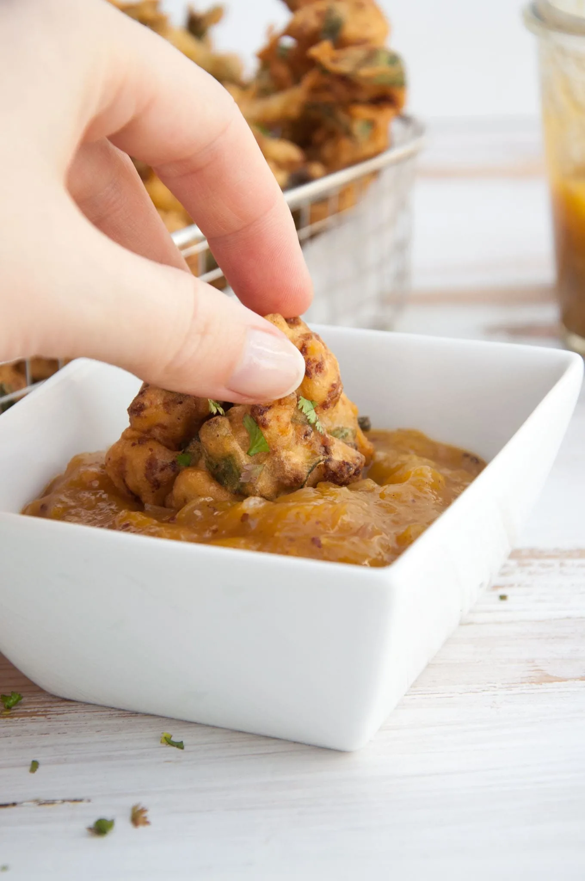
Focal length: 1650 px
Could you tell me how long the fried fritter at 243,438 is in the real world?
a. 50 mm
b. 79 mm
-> a
